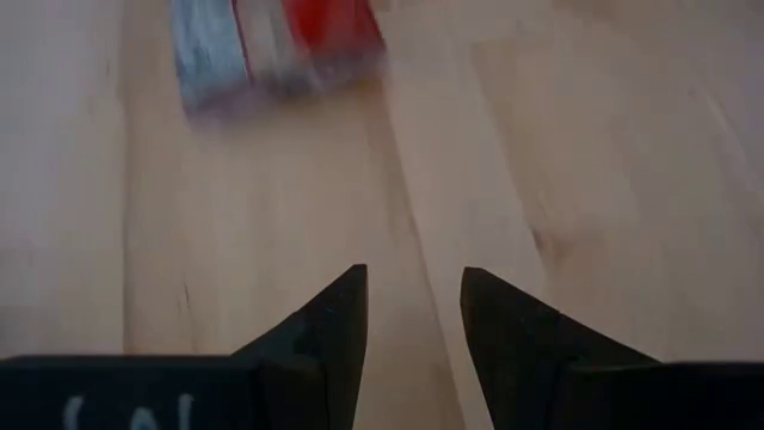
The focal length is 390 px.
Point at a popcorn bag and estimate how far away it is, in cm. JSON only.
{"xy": [264, 49], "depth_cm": 18.9}
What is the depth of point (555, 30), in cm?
18.8
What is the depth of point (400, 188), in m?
0.175
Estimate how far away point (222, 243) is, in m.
0.178
